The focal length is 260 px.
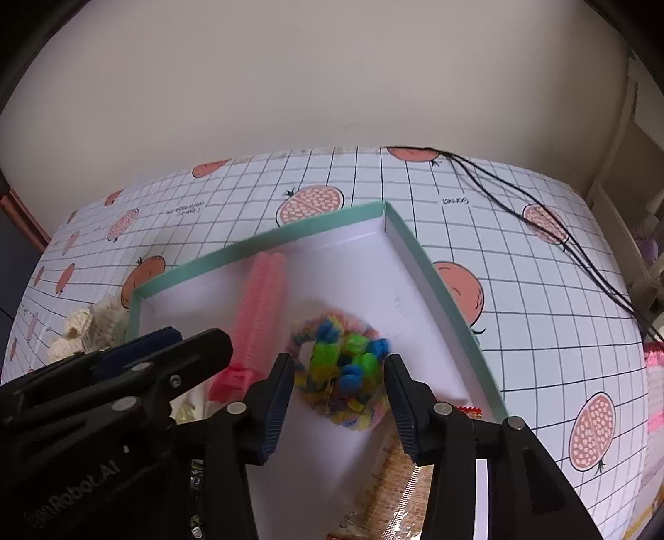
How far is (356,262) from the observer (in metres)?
0.194

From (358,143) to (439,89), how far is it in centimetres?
14.9

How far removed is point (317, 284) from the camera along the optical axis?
0.188m

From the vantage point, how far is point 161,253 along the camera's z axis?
0.236 meters

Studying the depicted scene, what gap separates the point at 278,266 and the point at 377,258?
0.247 feet

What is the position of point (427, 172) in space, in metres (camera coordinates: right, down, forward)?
(0.103, -0.135, 0.252)

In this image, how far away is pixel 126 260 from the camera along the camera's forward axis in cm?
24.3

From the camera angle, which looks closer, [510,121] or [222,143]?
[510,121]

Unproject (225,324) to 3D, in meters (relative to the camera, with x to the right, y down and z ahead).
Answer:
(-0.082, 0.024, 0.178)

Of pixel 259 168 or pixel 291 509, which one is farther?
pixel 259 168

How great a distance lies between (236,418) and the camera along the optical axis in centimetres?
7.0

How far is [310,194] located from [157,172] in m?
0.384

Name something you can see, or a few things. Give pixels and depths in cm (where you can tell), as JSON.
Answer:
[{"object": "box", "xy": [419, 254], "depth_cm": 16.2}, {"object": "scrunchie", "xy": [338, 370]}]

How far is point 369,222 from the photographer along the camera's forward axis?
198 mm

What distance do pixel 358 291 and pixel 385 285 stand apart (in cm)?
2.0

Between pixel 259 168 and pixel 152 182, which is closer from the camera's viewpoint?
pixel 259 168

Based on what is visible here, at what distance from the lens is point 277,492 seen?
0.381ft

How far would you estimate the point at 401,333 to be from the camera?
16.2 cm
